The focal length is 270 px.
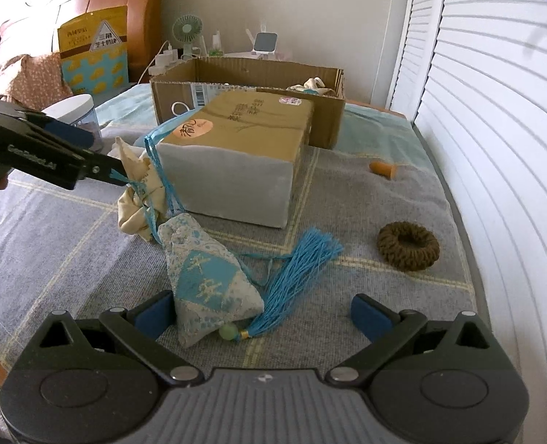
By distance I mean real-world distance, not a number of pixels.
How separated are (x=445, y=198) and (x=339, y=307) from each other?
18.4 cm

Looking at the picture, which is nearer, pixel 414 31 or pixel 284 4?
pixel 414 31

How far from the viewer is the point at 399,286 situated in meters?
0.16

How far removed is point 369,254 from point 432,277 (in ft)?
0.17

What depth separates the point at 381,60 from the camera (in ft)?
2.55

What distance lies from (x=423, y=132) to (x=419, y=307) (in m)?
0.36

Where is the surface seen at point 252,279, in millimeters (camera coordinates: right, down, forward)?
(-13, 36, 164)

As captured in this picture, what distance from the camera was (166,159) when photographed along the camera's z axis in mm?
175

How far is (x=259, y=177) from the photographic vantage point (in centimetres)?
16.9

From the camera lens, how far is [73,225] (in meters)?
0.19

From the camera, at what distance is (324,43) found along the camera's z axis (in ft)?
2.63

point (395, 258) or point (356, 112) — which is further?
point (356, 112)

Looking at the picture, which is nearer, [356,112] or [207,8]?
[356,112]

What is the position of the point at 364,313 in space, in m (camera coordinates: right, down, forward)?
(0.044, 0.044, 0.120)

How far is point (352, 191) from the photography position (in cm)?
23.0

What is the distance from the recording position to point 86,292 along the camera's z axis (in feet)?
0.47

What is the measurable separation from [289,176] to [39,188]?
28.8 cm

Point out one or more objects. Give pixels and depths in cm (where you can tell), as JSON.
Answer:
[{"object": "patterned blue sachet", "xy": [209, 278], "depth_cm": 13.6}, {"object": "brown hair ring", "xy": [407, 245]}, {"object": "gold-topped closed box", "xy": [238, 147], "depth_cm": 16.6}, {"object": "blue tassel", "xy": [296, 270], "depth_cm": 16.7}]
